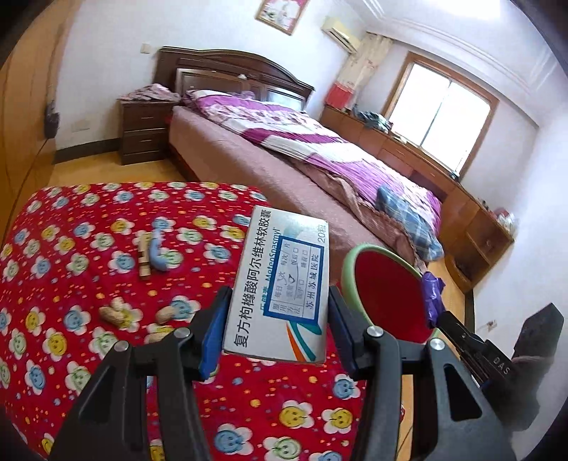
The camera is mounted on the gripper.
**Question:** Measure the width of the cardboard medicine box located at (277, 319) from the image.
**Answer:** About 4.7cm across.

